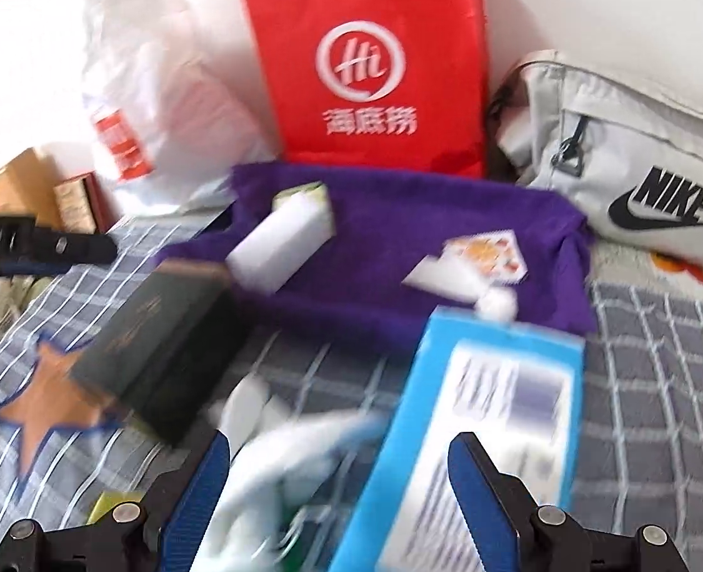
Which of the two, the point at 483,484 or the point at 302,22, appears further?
the point at 302,22

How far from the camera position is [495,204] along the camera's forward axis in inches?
14.20

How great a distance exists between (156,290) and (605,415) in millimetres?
320

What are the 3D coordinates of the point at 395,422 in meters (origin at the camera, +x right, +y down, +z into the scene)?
(0.020, 0.060, 0.164)

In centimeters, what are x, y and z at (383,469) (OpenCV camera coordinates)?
(1.4, 7.5, 14.6)

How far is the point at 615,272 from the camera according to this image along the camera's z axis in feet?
0.979

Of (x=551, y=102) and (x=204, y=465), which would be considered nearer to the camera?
(x=204, y=465)

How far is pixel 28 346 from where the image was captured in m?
0.316

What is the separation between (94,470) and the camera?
20.8 centimetres

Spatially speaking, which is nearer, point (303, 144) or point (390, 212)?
point (390, 212)

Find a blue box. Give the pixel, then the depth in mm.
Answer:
(426,474), 141 mm

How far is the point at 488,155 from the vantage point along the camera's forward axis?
37.8 centimetres

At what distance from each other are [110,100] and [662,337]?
57.6cm

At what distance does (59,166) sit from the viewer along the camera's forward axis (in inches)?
27.98

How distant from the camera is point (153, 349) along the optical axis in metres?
0.208

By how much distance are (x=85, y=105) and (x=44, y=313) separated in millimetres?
259

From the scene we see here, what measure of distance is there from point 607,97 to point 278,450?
38.6 centimetres

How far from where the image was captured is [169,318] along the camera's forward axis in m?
0.226
